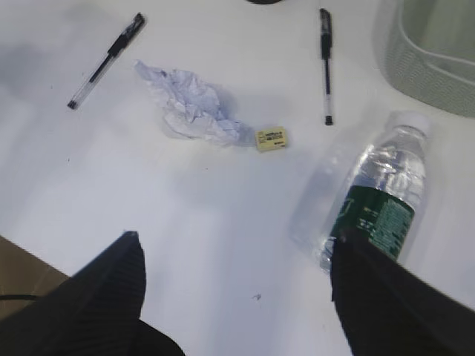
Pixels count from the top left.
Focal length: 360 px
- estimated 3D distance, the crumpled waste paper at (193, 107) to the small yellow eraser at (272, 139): 92 mm
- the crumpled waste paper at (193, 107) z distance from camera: 363 mm
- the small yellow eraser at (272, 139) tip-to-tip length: 34 mm
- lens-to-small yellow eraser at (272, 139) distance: 393 mm
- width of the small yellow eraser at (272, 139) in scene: 24 mm
